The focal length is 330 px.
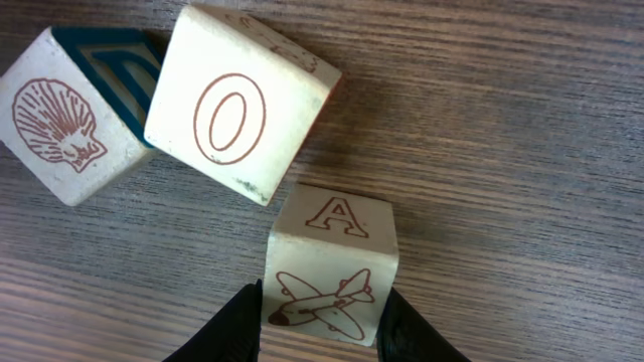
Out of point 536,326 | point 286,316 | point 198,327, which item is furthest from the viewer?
point 198,327

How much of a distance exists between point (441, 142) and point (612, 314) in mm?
83

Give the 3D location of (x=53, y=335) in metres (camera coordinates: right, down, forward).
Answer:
(-0.125, 0.074, 0.153)

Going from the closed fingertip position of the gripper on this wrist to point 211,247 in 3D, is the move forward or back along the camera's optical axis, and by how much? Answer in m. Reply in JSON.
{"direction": "forward", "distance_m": 0.022}

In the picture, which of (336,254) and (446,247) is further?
(446,247)

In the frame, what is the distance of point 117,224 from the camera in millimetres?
119

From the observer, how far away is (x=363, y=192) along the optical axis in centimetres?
9.9

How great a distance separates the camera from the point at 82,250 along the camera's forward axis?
127mm

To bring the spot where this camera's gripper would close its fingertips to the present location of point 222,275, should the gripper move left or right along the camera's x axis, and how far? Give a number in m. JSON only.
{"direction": "left", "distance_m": 0.036}

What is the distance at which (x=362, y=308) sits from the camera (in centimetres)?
7.9

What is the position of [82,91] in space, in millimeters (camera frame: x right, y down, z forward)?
(-48, -18, 66)

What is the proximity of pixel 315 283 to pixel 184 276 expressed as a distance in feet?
0.229

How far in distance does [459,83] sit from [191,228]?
0.096m

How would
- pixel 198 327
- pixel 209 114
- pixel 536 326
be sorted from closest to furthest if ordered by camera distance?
pixel 209 114 < pixel 536 326 < pixel 198 327

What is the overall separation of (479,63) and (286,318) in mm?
80

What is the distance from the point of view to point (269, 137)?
6.4 centimetres

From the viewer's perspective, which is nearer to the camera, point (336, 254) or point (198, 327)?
point (336, 254)

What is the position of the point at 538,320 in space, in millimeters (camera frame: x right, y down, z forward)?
(75, 48, 110)

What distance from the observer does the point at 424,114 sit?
0.087 meters

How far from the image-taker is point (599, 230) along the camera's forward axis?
9.4 centimetres

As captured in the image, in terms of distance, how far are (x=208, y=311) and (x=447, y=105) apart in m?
0.116

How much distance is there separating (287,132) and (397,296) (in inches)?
1.97

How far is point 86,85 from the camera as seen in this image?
65mm

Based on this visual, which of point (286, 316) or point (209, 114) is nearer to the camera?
point (209, 114)

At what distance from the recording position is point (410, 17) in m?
0.078

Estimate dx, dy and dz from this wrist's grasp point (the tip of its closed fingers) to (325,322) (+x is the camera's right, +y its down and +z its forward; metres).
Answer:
(0.002, 0.001, -0.012)

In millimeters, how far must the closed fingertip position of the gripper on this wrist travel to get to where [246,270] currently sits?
36
